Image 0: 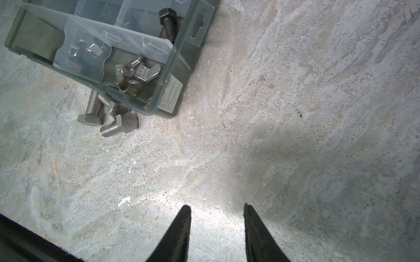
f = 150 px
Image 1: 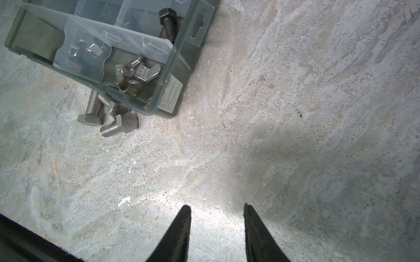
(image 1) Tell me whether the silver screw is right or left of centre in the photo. left
